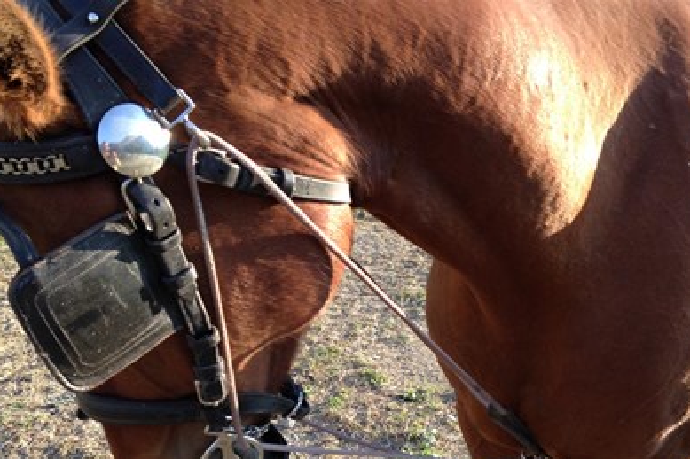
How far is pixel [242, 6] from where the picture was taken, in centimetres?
85
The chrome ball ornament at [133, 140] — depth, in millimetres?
811
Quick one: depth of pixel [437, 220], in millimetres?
977
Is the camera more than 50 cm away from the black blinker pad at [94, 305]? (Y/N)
Y
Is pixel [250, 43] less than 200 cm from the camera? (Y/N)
Y
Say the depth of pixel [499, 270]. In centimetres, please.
104
